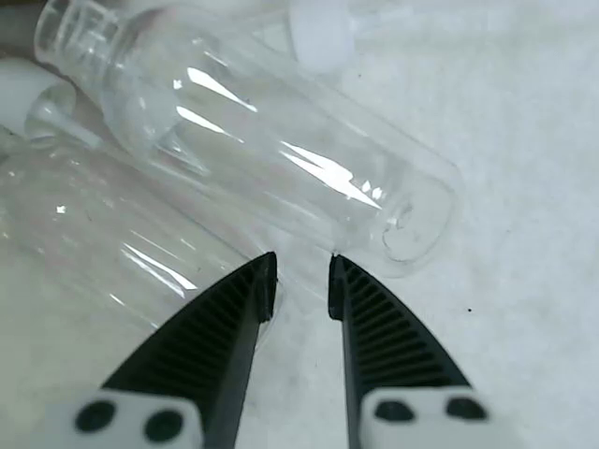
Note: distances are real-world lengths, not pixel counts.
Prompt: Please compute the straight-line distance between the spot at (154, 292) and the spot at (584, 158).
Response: Approximately 6.8 in.

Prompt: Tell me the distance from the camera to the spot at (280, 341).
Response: Approximately 7.0 in.

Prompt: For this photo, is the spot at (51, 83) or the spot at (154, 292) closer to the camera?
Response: The spot at (51, 83).

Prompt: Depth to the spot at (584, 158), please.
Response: Approximately 6.1 in.

